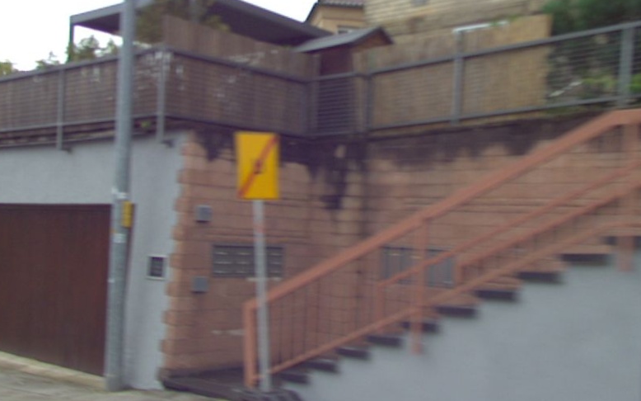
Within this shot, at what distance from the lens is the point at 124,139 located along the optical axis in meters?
9.51

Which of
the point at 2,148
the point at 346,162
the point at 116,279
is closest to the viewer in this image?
the point at 116,279

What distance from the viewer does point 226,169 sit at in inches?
387

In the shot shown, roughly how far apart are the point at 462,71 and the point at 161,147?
380 centimetres

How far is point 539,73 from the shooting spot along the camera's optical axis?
9.80m

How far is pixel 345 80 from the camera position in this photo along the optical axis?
37.0 ft

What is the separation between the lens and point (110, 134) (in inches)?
405

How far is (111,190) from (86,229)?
1031 millimetres

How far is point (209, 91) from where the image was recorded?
1012cm

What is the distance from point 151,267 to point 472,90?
4.43 m

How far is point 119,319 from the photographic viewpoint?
34.3 ft

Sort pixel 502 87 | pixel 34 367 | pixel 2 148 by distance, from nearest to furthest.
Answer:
pixel 502 87
pixel 34 367
pixel 2 148

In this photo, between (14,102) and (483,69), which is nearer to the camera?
(483,69)

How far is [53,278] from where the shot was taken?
11.5 m

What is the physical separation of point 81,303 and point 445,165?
17.0 ft

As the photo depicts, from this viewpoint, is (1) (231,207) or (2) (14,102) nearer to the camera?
(1) (231,207)

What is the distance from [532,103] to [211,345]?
4.64 meters

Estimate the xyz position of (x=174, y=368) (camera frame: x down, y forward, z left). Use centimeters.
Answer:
(185, 916, 167)

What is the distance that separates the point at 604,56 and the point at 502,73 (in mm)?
1166

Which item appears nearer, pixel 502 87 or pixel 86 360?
pixel 502 87

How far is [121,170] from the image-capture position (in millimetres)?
9482

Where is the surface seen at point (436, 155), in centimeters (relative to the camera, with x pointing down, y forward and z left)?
(-53, 1025, -141)

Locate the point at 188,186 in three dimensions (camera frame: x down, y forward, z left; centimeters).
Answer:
(-16, 940, 153)
